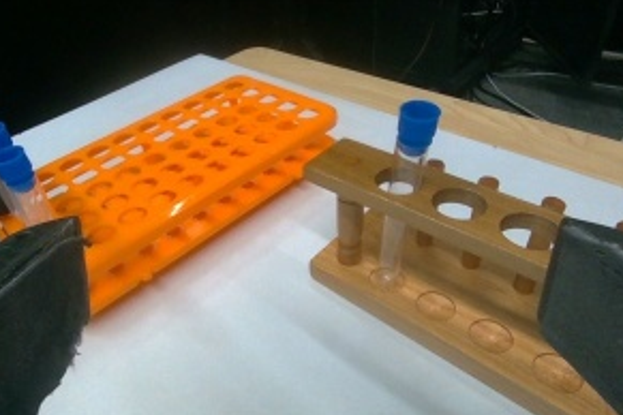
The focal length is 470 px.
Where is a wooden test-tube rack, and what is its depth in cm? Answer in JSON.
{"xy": [463, 304], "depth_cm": 24.4}
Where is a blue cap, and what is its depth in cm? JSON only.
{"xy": [418, 118], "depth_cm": 18.5}
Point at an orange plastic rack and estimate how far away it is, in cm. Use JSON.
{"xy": [163, 182], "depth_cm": 30.6}
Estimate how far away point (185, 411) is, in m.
0.232
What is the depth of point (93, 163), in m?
0.337
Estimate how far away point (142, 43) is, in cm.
129.7
